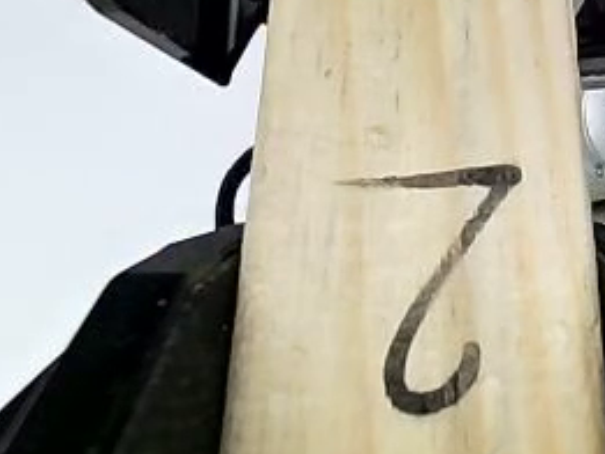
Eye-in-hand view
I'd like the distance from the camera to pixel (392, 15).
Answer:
9.0 cm.
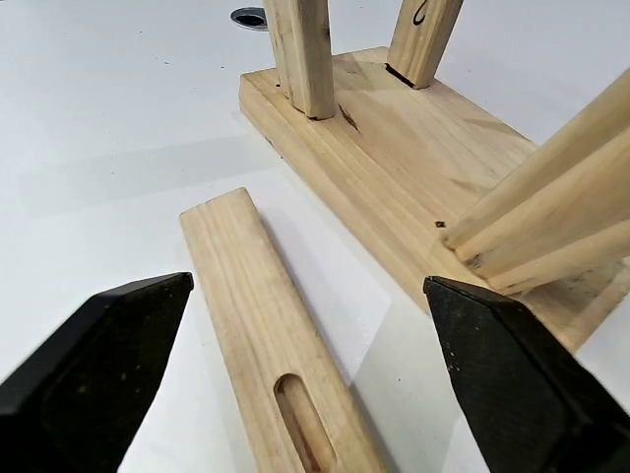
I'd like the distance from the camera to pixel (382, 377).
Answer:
13.0 cm.
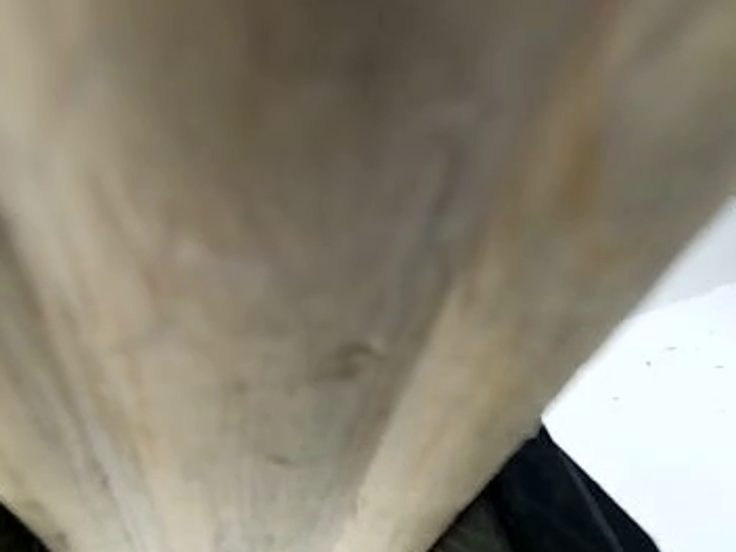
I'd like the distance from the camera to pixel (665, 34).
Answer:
3.9 cm.
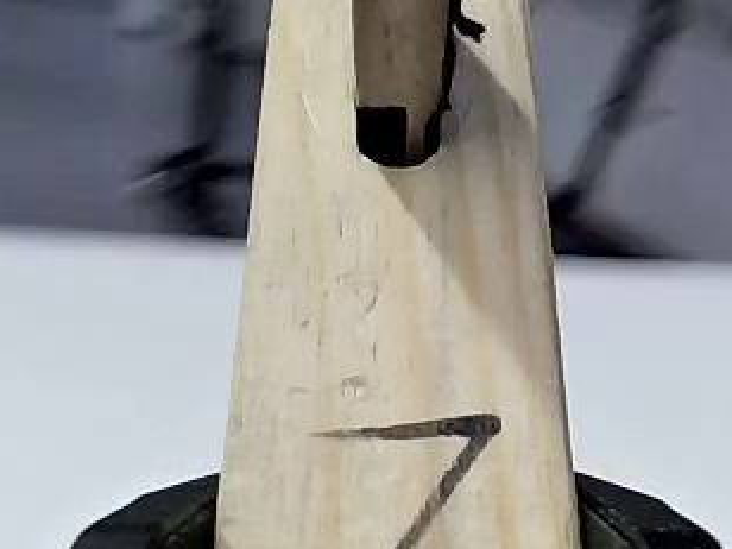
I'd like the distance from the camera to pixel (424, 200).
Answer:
10.2 cm.
